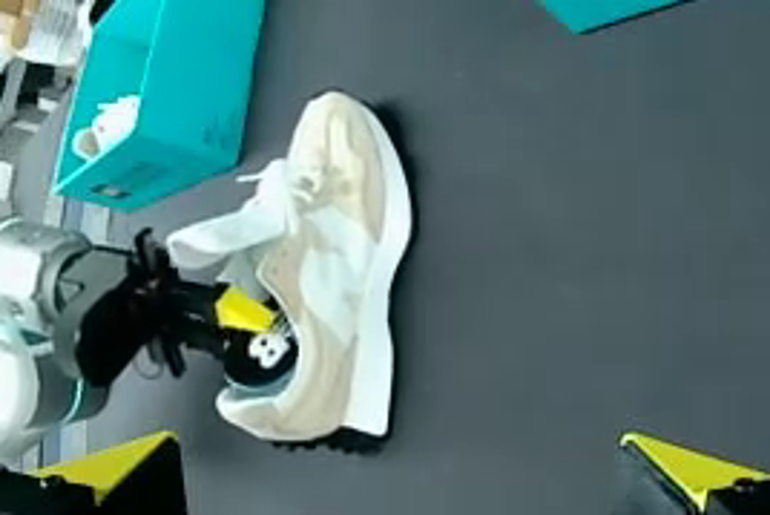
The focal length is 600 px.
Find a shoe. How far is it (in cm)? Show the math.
Pixel: (320, 234)
Edges: (272, 165), (354, 426)
Span in pixels = sqrt((354 - 272)**2 + (426 - 165)**2) = 274 px
True span ~ 20.8 cm
Depth = focal length * true span / span in pixels = 600 * 20.8 / 274 = 45.5 cm
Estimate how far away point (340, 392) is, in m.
0.42
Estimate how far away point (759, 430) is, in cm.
26.4
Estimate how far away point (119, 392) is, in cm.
83.7
